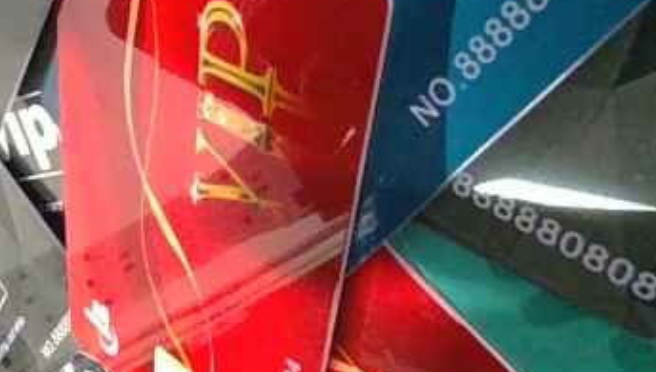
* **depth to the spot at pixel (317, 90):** 9 cm
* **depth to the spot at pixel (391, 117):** 8 cm
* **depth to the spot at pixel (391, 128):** 9 cm
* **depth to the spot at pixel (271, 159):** 10 cm
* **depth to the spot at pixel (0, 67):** 13 cm
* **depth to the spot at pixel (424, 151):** 8 cm
